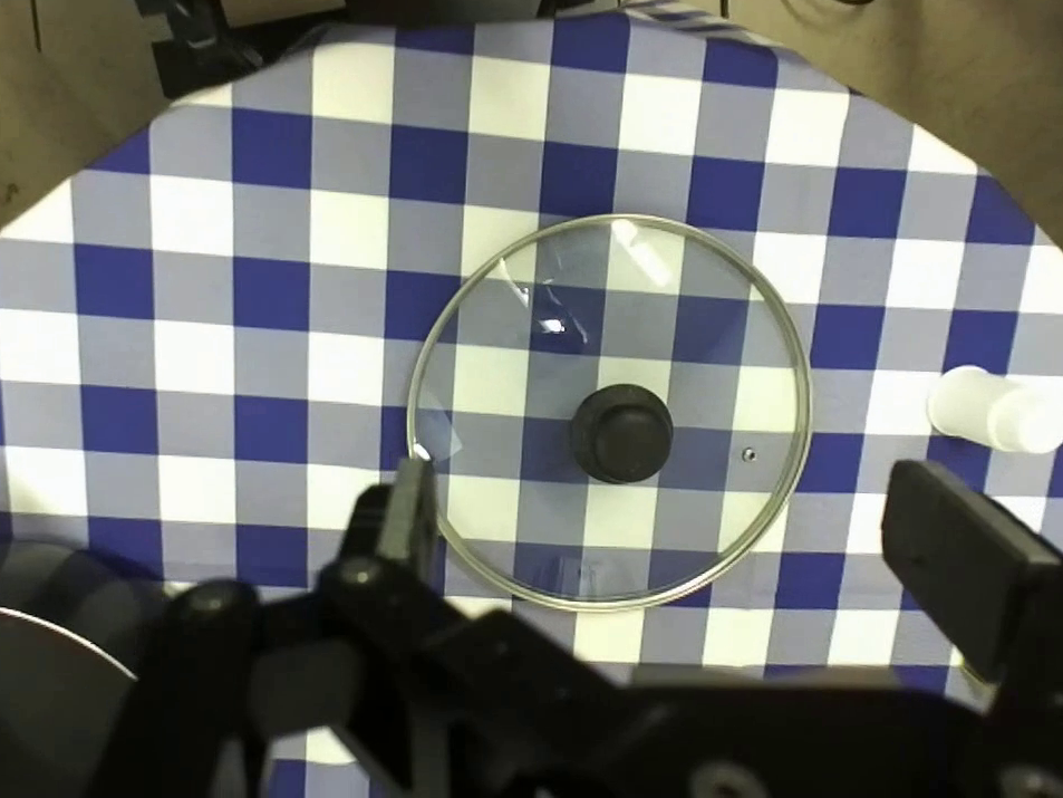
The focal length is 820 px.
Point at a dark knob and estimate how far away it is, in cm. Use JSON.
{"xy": [621, 425], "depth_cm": 44.8}
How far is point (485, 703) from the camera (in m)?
0.085
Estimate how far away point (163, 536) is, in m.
0.502
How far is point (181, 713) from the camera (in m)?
0.088
